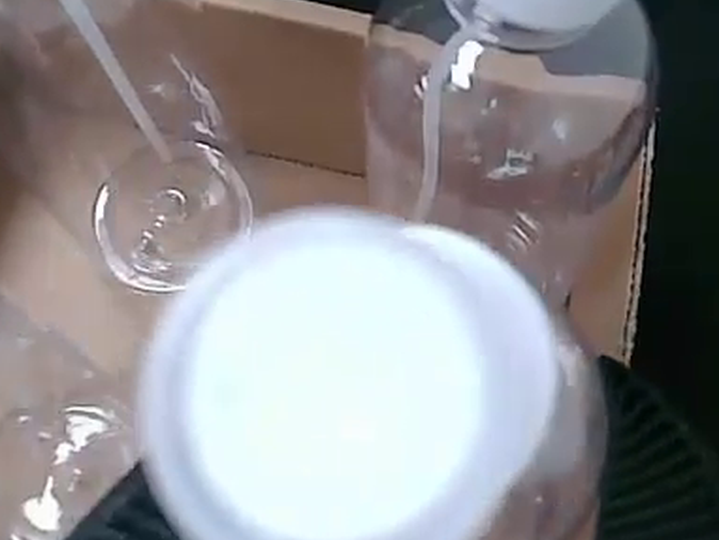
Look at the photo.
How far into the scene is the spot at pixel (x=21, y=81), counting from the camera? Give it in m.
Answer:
0.129
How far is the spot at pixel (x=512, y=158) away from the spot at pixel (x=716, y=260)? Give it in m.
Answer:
0.106
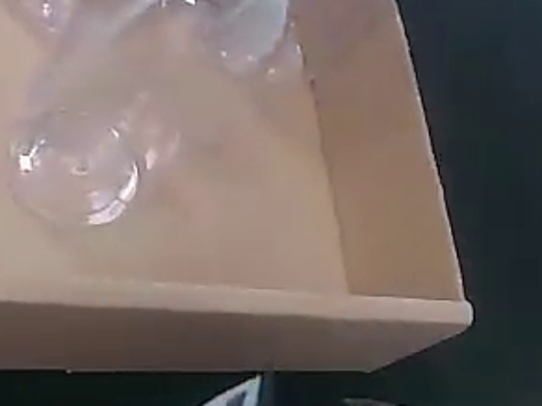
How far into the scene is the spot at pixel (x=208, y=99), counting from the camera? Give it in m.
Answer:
0.304
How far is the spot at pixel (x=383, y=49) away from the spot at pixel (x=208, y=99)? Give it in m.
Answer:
0.064
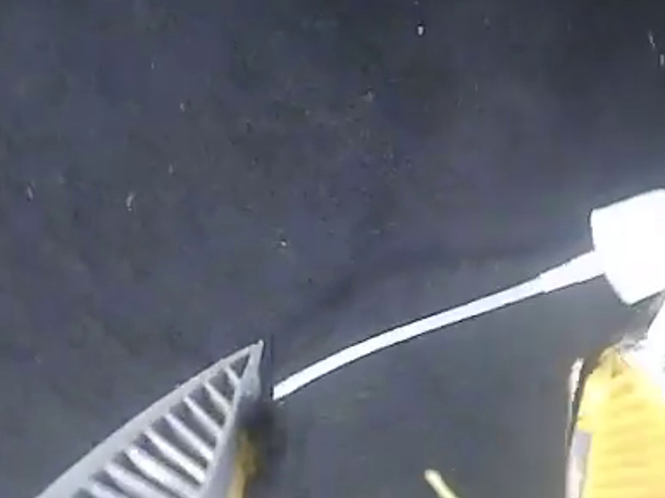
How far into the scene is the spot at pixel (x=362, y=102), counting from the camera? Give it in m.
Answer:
0.191
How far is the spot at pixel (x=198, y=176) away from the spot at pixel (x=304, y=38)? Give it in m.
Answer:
0.045
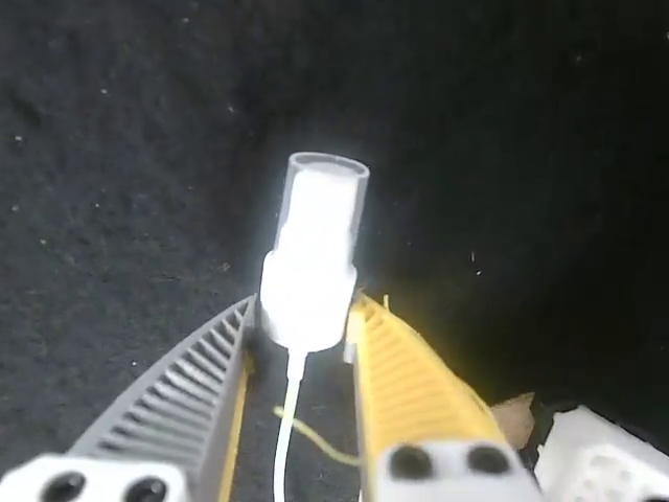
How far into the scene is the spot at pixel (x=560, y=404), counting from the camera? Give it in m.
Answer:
0.147
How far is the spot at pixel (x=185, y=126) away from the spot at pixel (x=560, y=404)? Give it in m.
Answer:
0.136
